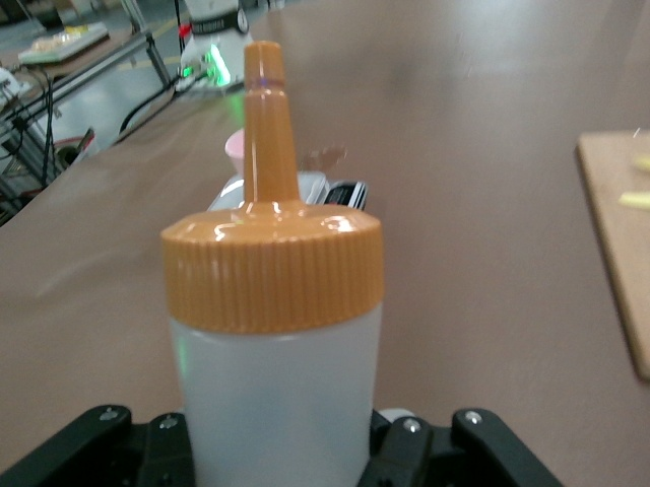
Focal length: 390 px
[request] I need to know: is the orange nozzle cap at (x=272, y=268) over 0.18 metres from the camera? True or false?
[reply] False
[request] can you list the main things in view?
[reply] squeeze bottle, black gripper fingers, wooden board, pink cup, cables, part of a white robot
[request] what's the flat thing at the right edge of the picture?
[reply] it looks like a wooden cutting board with some pale yellow pieces on it.
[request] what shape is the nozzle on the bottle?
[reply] a tall, narrow cone
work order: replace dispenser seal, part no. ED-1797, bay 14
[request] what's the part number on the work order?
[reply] ED-1797
